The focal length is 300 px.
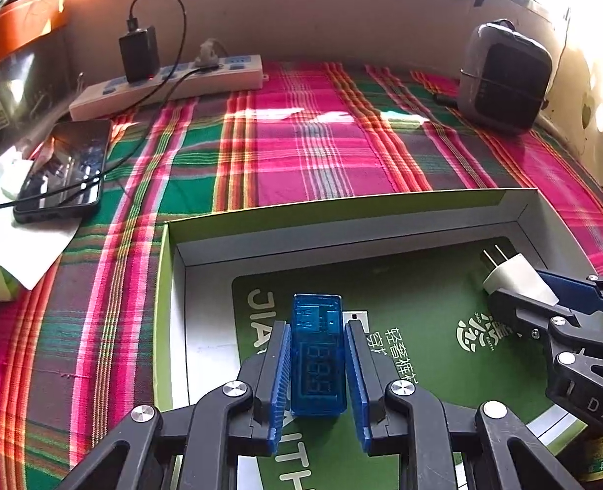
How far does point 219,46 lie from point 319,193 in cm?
30.7

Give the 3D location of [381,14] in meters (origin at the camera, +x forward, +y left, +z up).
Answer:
(0.364, -0.121, 0.364)

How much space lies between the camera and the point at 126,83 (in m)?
0.299

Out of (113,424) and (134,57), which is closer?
(113,424)

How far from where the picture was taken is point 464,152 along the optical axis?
0.258 metres

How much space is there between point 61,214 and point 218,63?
0.856ft

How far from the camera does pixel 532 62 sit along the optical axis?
8.91 inches

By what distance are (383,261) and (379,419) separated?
0.351 ft

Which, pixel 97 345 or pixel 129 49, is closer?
pixel 97 345

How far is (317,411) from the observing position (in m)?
0.105

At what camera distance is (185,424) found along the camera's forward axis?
67 mm

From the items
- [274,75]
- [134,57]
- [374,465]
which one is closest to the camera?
[374,465]

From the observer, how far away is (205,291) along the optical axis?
0.486 feet

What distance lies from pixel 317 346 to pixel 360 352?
2.5 centimetres

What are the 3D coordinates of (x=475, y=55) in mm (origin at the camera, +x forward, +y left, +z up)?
(252, -194, 217)

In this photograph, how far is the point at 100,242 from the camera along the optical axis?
16.8cm

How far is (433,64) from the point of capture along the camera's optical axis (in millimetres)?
423

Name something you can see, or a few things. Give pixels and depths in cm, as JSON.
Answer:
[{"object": "shallow green-lined box", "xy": [414, 237], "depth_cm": 17.2}, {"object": "charger", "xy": [513, 273], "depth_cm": 13.7}, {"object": "blue translucent USB meter", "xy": [317, 355], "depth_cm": 11.1}, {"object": "white power strip", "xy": [182, 90], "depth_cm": 30.0}, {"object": "phone", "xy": [63, 173], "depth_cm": 18.5}]
